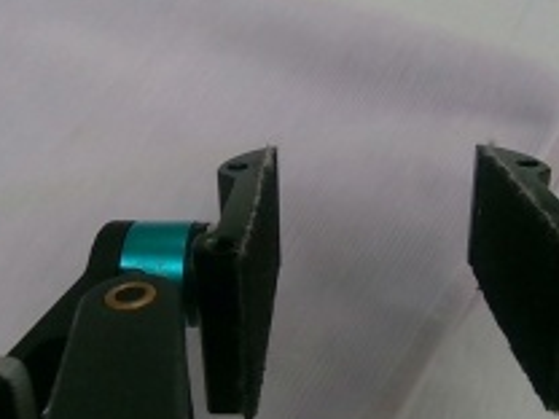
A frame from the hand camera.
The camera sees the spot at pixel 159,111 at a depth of 19.0 centimeters.
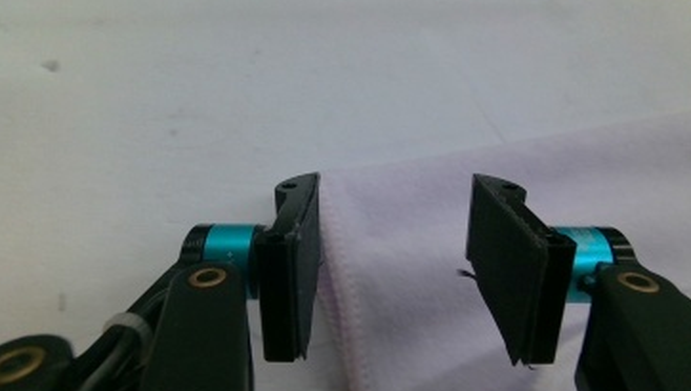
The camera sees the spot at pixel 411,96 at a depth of 20.7 centimeters.
